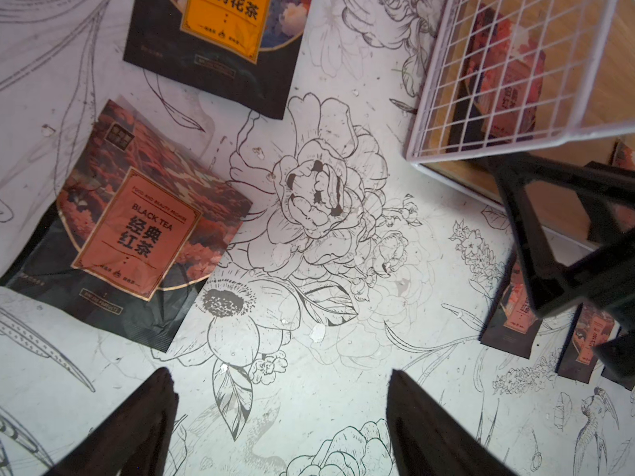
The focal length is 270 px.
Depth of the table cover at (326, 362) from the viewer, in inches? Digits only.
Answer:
7.2
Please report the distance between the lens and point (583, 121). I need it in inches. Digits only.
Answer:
4.5
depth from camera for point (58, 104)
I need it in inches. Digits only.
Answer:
3.9
